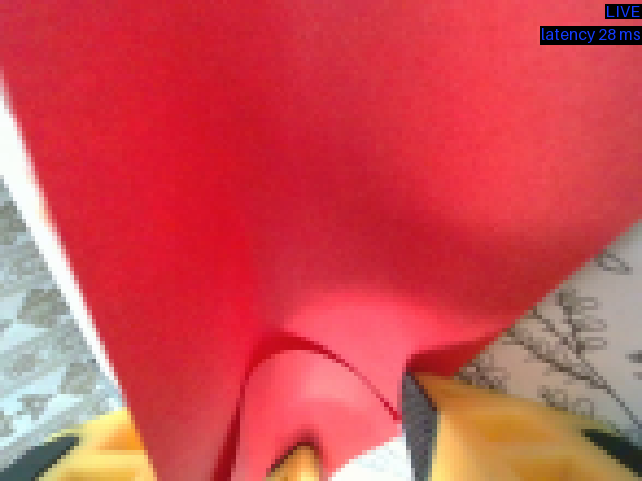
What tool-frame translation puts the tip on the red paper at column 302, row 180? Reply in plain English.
Estimate: 6 millimetres left, 48 millimetres up and 10 millimetres forward.
